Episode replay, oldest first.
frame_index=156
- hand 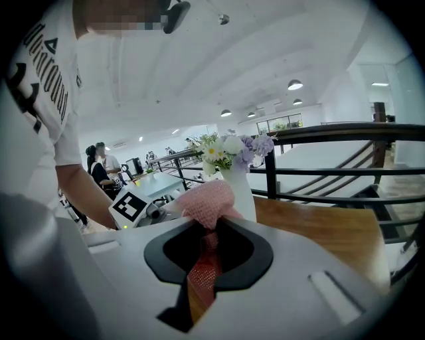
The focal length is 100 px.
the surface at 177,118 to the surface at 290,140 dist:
4.93 m
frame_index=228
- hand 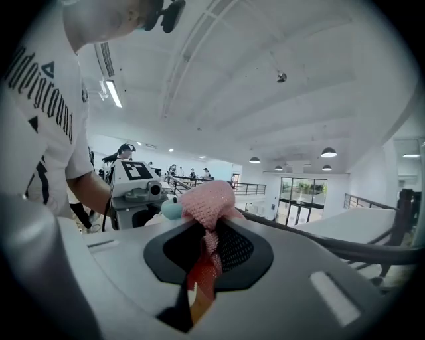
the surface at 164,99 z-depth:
2.67 m
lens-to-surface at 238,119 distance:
3.87 m
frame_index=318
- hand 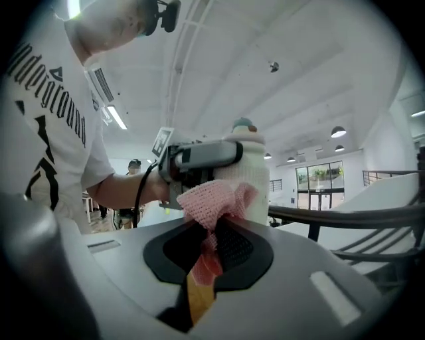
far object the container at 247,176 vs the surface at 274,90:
the surface at 274,90
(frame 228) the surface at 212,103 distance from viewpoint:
3.16 m
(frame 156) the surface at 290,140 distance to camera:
0.44 m
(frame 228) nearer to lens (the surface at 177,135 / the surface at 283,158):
the surface at 177,135
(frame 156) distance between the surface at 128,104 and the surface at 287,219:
5.13 m
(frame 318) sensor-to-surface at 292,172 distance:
6.08 m
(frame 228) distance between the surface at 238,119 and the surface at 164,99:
2.88 m
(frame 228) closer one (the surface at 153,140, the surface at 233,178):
the surface at 153,140
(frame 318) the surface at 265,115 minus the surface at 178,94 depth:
1.26 m
